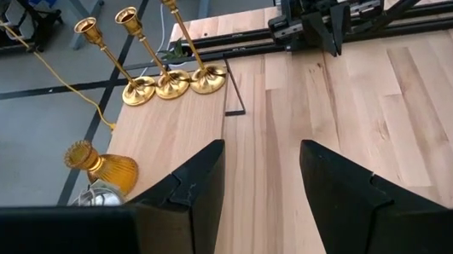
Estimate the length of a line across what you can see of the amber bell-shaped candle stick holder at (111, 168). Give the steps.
Real size ~ 10.2 cm
Opposite edges: (66, 152), (136, 180)
Size in the image = sqrt((136 - 66)**2 + (180 - 152)**2) = 75 px
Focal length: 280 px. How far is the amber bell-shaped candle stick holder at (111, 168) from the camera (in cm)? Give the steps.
Distance from the camera = focal length * real size / size in the image = 280 * 10.2 / 75 = 38.1 cm
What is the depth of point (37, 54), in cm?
249.2
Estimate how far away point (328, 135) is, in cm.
54.1
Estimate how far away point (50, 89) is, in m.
2.198
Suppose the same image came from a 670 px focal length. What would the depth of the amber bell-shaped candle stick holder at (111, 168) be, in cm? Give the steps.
Distance from the camera = focal length * real size / size in the image = 670 * 10.2 / 75 = 91.1 cm
